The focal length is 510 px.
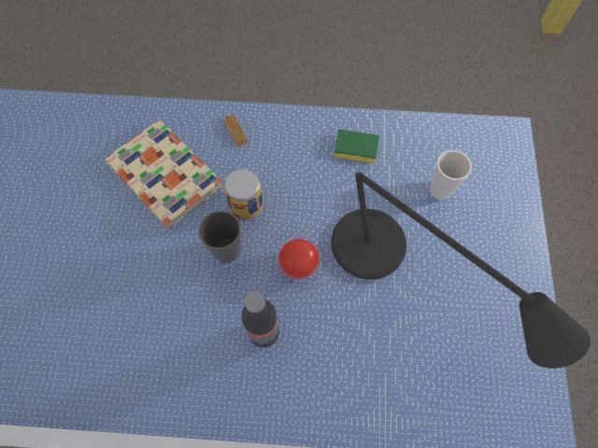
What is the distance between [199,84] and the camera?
2.343 meters

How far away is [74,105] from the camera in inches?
47.80

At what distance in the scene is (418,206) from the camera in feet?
3.625

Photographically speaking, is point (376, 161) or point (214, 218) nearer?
point (214, 218)

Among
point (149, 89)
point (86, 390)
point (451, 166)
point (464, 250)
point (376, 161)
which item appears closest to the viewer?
point (464, 250)

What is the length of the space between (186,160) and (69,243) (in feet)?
0.990

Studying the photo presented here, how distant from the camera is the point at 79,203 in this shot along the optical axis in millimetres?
1108

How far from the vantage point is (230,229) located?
1030mm

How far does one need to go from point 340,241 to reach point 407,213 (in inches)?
9.72

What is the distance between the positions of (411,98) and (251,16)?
898mm

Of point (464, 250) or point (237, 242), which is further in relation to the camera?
point (237, 242)

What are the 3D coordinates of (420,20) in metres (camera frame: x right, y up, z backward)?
(0.601, 1.006, -2.504)

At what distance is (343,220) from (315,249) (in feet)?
0.359

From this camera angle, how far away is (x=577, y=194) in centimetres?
211.1

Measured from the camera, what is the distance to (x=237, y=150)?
3.816ft

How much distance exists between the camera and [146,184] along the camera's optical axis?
1101 millimetres

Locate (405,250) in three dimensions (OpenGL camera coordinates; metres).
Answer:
(0.218, -0.055, -1.047)
